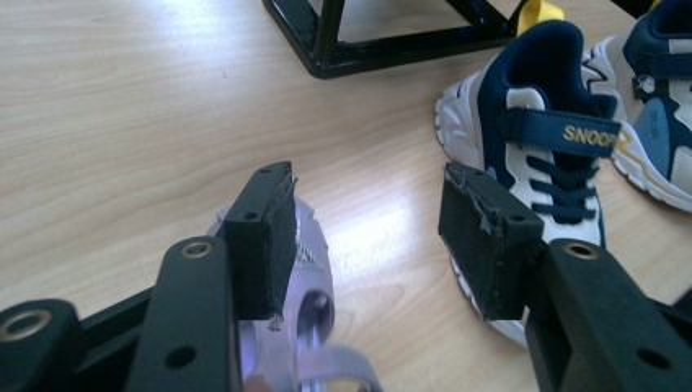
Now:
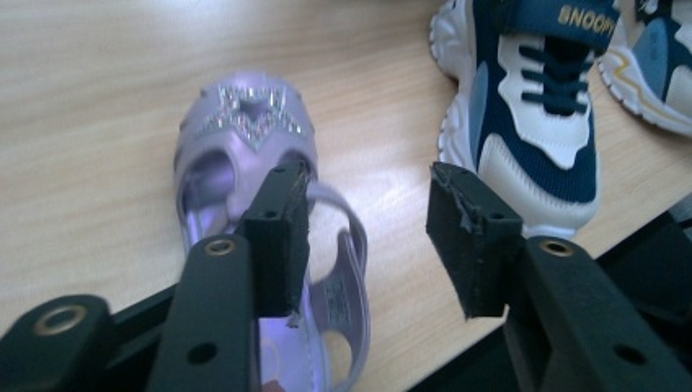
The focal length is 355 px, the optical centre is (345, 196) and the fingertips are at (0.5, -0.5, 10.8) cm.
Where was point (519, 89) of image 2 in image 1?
[529, 199]
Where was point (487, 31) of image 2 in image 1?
[493, 137]
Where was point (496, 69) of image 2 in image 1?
[505, 175]
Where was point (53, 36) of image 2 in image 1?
[74, 152]
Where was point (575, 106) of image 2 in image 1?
[583, 214]
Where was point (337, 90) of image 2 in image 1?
[347, 187]
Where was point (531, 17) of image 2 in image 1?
[537, 134]
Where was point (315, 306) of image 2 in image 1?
out of view
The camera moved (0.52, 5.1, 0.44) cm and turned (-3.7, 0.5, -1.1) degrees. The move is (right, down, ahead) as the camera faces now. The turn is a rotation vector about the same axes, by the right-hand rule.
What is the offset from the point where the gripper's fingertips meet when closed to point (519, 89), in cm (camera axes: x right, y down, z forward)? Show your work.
Match in image 1: (529, 199)
Lens distortion: small
Corrected for the turn = (529, 199) rotated by (3.7, -0.5, 1.1) degrees = (525, 180)
Disparity in y = 180 - 89 = 91 px
Pixels from centre = 180 - 196 = -16 px
Depth = (focal length * move down - pixels from centre * move ahead) / disparity = (355 * 5.1 - (-16) * 0.44) / 91 = (1810.5 - (-7.04)) / 91 = 1817.54 / 91 = 20.0 cm
Right of the camera = (x - centre x) * depth / focal length = (519 - 345) * 20.0 / 355 = 9.8 cm
Down from the camera = (y - centre y) * depth / focal length = (89 - 196) * 20.0 / 355 = -6.0 cm
From the fingertips = (right, down, depth) - fingertips = (9.8, -6.0, 20.0) - (0.5, -0.5, 10.8) = (9.3, -5.5, 9.2) cm
Would closing now pinch that exact spot? no
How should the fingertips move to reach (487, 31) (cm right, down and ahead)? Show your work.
Match in image 1: (493, 137)
Lens distortion: small
Corrected for the turn = (493, 137) rotated by (3.7, -0.5, 1.1) degrees = (493, 116)
Disparity in y = 116 - 31 = 85 px
Pixels from centre = 116 - 196 = -80 px
Depth = (focal length * move down - pixels from centre * move ahead) / disparity = (355 * 5.1 - (-80) * 0.44) / 85 = (1810.5 - (-35.2)) / 85 = 1845.7 / 85 = 21.7 cm
Right of the camera = (x - centre x) * depth / focal length = (487 - 345) * 21.7 / 355 = 8.7 cm
Down from the camera = (y - centre y) * depth / focal length = (31 - 196) * 21.7 / 355 = -10.1 cm
From the fingertips = (right, down, depth) - fingertips = (8.7, -10.1, 21.7) - (0.5, -0.5, 10.8) = (8.2, -9.6, 10.9) cm
Would closing now pinch that exact spot? no
